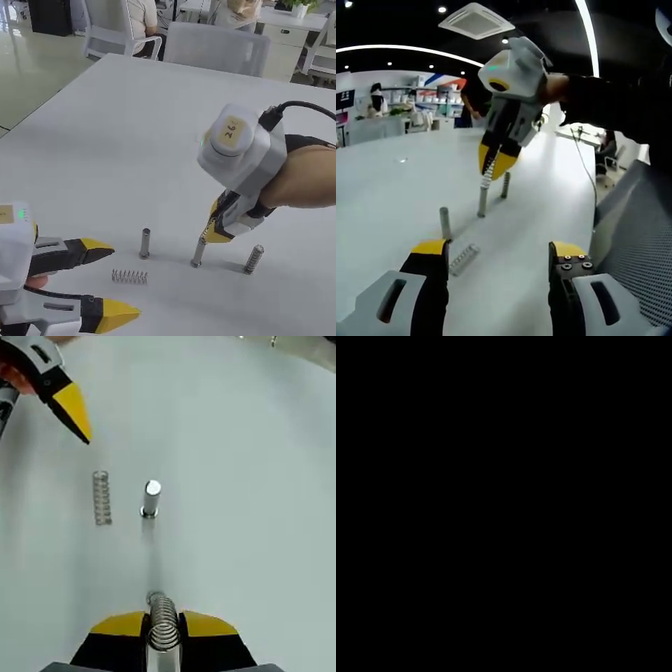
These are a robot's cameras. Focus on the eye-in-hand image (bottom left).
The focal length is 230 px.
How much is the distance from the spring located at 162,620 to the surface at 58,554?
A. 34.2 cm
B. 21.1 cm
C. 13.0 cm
C. 13.0 cm
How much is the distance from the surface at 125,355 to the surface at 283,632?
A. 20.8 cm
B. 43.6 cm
B. 43.6 cm
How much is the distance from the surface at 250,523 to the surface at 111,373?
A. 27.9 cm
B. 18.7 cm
A. 27.9 cm
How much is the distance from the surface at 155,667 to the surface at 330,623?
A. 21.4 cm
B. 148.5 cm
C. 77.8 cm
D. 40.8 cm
A. 21.4 cm
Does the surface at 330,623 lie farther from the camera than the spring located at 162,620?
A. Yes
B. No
A. Yes
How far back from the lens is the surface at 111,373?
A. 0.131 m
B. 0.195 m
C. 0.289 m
C. 0.289 m
